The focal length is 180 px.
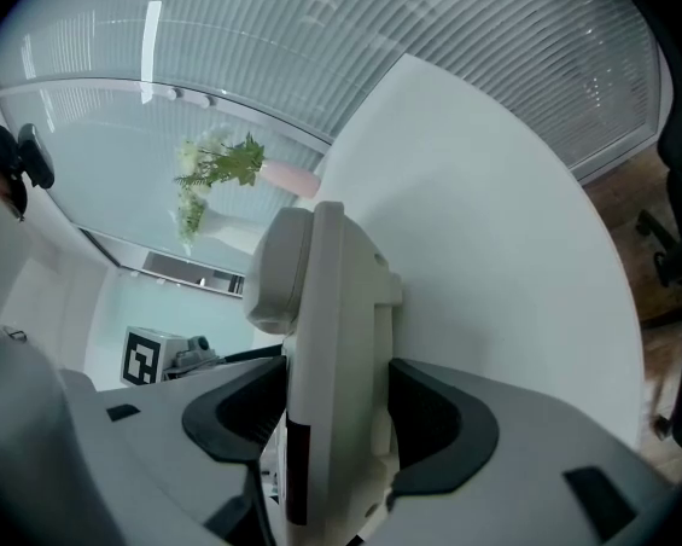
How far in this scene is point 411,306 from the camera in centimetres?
11.7

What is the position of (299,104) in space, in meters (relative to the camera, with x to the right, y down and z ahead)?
(-0.088, -0.372, 0.309)

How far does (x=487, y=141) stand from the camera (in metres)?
0.08

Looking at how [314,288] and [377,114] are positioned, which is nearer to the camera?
[314,288]

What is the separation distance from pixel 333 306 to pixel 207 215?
422 mm

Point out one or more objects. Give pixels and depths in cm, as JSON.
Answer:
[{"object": "phone", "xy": [328, 358], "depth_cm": 7.1}]

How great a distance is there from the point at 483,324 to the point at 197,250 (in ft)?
3.78

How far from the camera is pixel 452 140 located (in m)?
0.11

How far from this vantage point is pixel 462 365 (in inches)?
3.10

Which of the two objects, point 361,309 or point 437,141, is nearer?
point 361,309

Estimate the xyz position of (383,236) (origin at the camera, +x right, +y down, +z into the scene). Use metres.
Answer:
(0.037, -0.032, 0.157)

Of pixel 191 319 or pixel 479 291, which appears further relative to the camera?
pixel 191 319

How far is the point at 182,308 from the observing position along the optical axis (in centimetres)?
144.3

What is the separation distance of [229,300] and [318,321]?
2.04 meters

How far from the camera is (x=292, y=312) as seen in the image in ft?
0.29

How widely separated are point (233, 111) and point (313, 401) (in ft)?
1.73

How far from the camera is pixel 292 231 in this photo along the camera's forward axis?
91 mm

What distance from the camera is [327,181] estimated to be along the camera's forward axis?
1.057 ft
